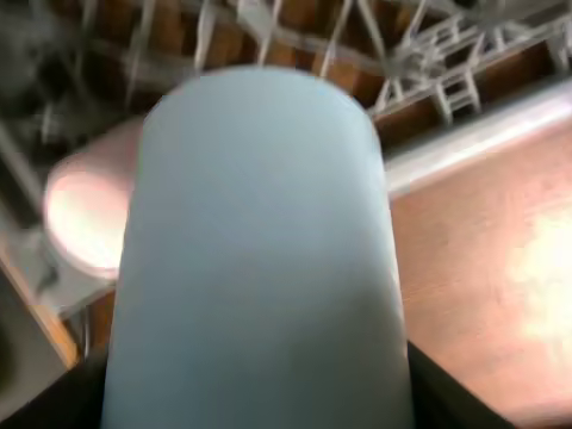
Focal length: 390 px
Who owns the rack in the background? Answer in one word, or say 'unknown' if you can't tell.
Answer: Unknown
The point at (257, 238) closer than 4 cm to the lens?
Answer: no
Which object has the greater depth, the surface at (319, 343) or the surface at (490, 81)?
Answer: the surface at (490, 81)
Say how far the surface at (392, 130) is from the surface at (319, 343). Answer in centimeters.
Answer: 19.2 cm
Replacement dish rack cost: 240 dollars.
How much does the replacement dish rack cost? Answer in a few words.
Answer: 240 dollars
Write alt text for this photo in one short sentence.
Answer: A blurry close-up of a smooth pale blue-grey object in front of a wire rack on a brown surface.
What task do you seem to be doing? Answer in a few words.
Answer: Probably handling dishes at a rack.
